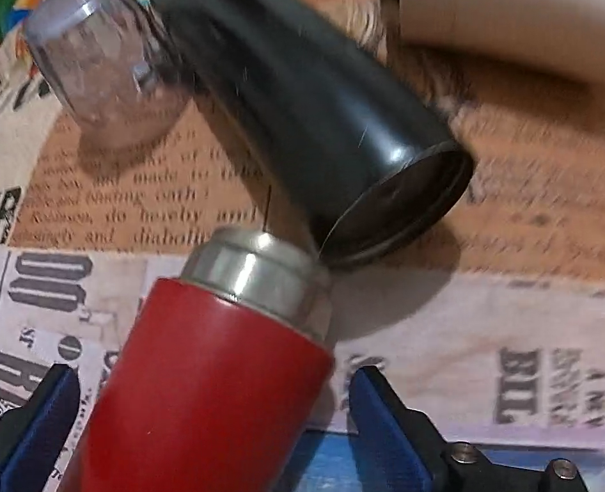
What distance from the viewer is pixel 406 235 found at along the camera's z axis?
0.15 meters

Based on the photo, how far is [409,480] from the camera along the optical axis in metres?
0.07

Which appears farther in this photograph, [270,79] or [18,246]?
[18,246]

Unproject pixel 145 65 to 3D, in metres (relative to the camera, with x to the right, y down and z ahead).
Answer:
(-0.075, -0.094, 0.176)

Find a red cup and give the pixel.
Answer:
(196, 447)

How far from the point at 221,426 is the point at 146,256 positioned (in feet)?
0.34

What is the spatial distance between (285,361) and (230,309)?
19 mm

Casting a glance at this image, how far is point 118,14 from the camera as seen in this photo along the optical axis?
0.15 m

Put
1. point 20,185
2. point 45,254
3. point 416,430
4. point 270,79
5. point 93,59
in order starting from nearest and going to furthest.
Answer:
point 416,430 < point 270,79 < point 93,59 < point 45,254 < point 20,185

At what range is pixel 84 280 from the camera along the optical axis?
0.551ft

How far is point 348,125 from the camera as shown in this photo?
0.350 ft

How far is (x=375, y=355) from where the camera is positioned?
0.455 feet

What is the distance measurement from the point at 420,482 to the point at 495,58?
0.20m

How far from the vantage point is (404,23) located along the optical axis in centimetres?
16.4

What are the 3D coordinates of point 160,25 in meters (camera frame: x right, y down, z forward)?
(-0.070, -0.122, 0.182)

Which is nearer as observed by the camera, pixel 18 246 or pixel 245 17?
pixel 245 17

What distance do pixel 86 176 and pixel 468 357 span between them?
20.7cm

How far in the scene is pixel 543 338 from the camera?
0.429 ft
